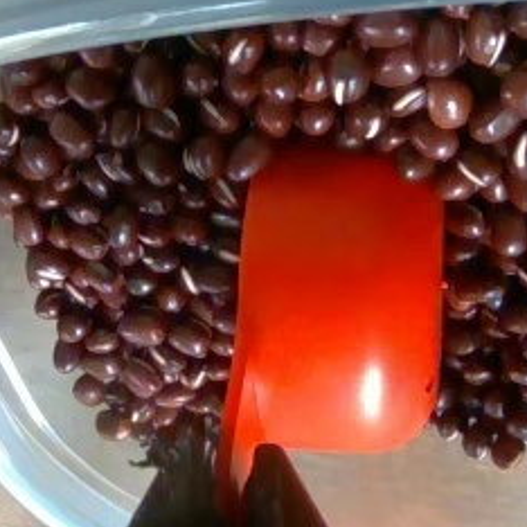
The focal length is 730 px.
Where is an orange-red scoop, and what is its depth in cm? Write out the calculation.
Position in the image: (341, 269)
Edges: (237, 318), (439, 340)
Span in the image = √((439 − 237)² + (340 − 318)²) = 203 px
True span ≈ 2.9 cm
Distance from the camera = focal length × true span / span in the image = 730 × 2.9 / 203 = 10.4 cm
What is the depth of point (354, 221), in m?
0.101
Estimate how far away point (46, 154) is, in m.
0.113
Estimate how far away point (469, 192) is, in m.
0.101
